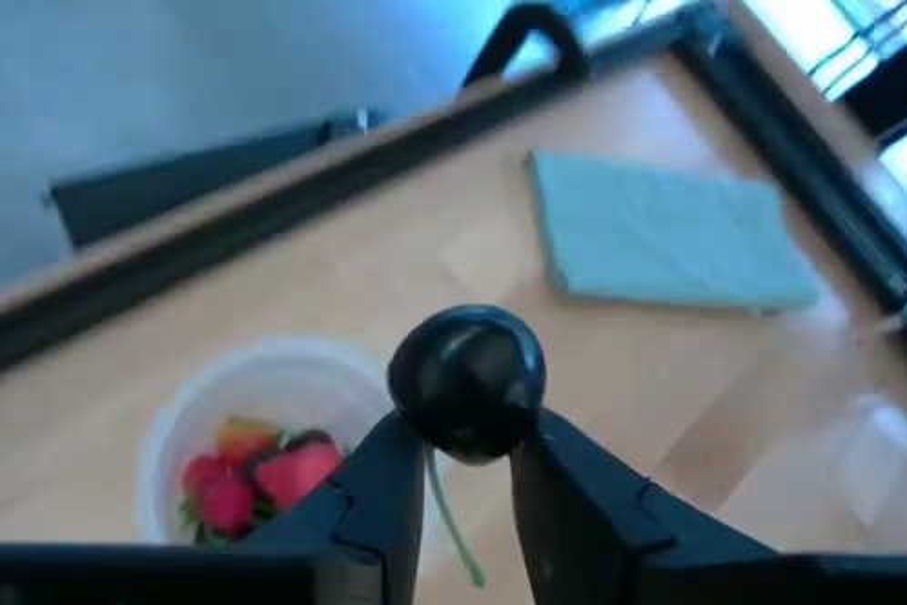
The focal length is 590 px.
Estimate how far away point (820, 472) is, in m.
0.431
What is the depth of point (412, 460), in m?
0.083
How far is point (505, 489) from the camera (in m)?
0.335
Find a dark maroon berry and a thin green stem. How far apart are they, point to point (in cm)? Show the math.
Dark maroon berry: at (467, 387), depth ≈ 9.3 cm
Thin green stem: at (452, 529), depth ≈ 31.3 cm
Offset across the image ≈ 9.6 cm
Depth offset = 31.3 - 9.3 = 22.0 cm
Straight-line distance = sqrt(offset across the image^2 + depth offset^2) = sqrt(9.6^2 + 22.0^2) = 24.0 cm
